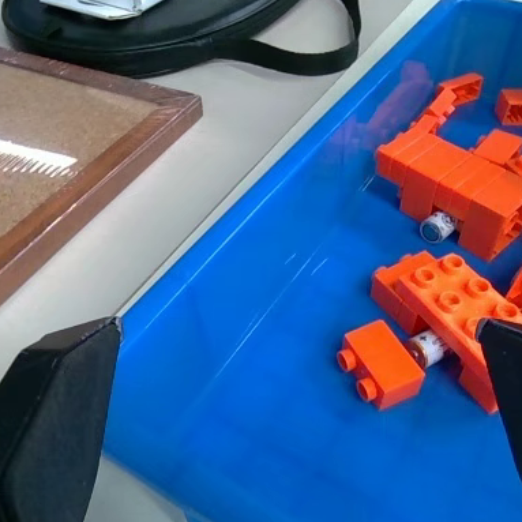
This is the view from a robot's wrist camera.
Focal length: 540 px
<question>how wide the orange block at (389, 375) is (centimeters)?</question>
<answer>Maybe 2.1 centimeters.</answer>
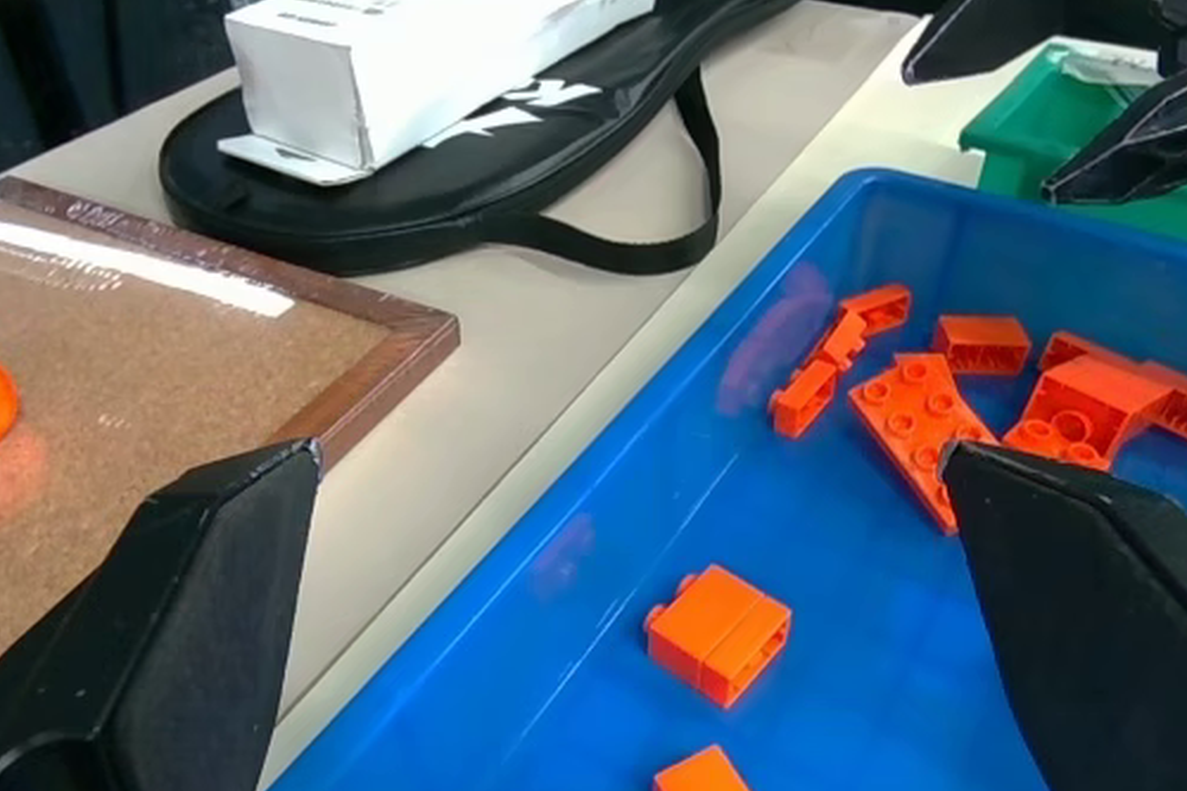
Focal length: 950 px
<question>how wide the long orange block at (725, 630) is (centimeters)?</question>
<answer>Maybe 2.9 centimeters.</answer>
